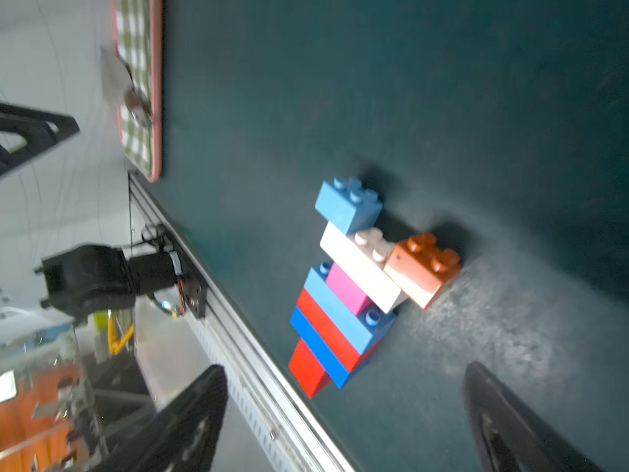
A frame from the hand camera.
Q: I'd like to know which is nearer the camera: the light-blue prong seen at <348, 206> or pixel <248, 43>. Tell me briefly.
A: the light-blue prong seen at <348, 206>
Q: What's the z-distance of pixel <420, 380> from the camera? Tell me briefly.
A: Pixel <420, 380> sits about 18.1cm away.
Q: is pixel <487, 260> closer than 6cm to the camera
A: no
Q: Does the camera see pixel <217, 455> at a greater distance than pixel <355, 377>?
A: yes
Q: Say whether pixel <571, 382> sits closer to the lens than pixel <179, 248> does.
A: yes
